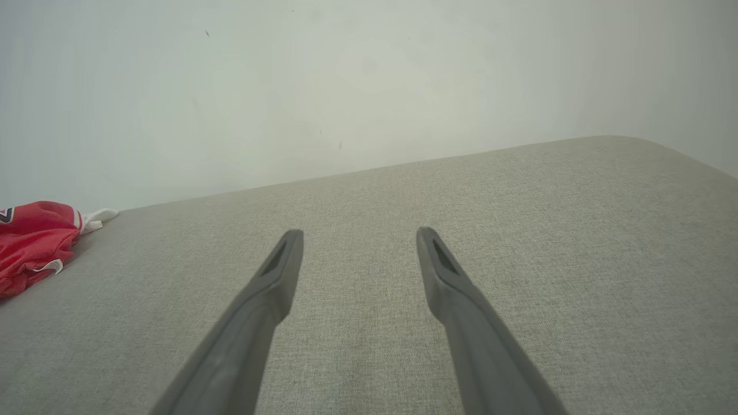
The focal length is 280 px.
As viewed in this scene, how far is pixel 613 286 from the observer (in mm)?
188

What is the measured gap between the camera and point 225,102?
1.820ft

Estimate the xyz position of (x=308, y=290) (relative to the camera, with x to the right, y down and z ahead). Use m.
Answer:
(-0.052, 0.051, 0.236)

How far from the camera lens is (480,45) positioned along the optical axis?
1.567 ft

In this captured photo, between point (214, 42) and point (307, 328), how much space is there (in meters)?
0.562

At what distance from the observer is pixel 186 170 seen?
64.4cm

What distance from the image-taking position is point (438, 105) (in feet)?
1.753

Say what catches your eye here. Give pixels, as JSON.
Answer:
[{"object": "jersey", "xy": [31, 244]}]

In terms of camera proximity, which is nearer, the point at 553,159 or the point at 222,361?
the point at 222,361

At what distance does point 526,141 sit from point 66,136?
1.022 metres

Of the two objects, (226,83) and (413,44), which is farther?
(226,83)

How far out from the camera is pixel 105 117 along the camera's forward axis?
0.586 metres

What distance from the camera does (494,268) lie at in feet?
0.717

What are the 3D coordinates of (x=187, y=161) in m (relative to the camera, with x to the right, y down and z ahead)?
(-0.417, -0.156, 0.630)

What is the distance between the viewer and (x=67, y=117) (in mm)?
592

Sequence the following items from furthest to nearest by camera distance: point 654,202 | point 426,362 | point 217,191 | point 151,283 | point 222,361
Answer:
1. point 217,191
2. point 151,283
3. point 654,202
4. point 426,362
5. point 222,361

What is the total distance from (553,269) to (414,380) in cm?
13.2

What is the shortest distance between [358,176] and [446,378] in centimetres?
31.7
